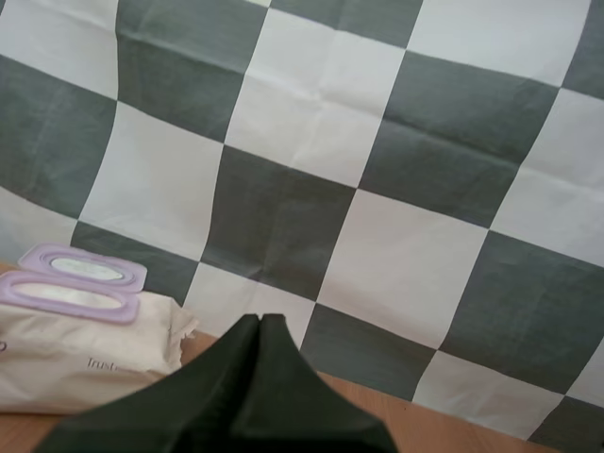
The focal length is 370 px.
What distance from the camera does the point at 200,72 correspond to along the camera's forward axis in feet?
1.319

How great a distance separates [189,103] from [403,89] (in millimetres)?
236

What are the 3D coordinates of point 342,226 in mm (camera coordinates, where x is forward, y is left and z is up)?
(423, -44, 4)

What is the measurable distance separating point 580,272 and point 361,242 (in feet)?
0.798

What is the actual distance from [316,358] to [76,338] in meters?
0.278

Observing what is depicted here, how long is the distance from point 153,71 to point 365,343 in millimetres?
408

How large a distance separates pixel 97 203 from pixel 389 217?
356mm

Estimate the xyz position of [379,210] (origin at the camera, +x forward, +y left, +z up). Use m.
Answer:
(0.413, -0.085, 0.022)

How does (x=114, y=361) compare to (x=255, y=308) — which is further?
(x=255, y=308)

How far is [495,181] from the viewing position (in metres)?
0.393

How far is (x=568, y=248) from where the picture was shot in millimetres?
399

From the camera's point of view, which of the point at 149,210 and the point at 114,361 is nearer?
the point at 114,361

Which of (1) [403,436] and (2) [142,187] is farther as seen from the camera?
(2) [142,187]

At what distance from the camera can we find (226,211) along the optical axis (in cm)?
44.0

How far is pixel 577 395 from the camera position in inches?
17.12

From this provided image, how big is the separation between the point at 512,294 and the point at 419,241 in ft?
0.406

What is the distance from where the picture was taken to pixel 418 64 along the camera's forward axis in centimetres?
37.9

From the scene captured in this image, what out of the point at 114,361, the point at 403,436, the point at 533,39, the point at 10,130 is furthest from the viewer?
the point at 10,130

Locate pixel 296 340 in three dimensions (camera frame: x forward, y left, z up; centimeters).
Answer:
(46.4, 0.9, -14.0)

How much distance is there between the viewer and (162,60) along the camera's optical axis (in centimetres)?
40.7

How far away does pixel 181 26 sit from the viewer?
1.301 feet

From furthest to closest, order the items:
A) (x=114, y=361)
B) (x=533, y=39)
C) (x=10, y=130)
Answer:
(x=10, y=130) > (x=533, y=39) > (x=114, y=361)

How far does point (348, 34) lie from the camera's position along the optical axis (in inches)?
15.16
